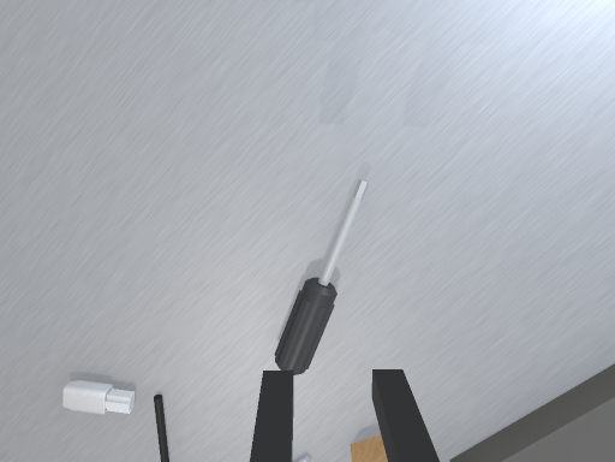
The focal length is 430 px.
Prompt: How much further along its pointing direction must the tool tip go to reach the level of the plug?
Response: 10.8 cm.

Prompt: Between the spot at pixel column 19, row 408 and the screwdriver, which lies closer to the gripper fingers?
Response: The screwdriver.

Prompt: How much lateral travel brings the tool tip in line with the plug?
Response: 13.8 cm left.

Prompt: fingertips to the spot at pixel column 39, row 134, forward component along the tool axis only?
Response: 12.5 cm.

Prompt: how much do we shift the wrist sideways to center the fingers on the spot at pixel column 39, row 134
Response: 15.8 cm left.

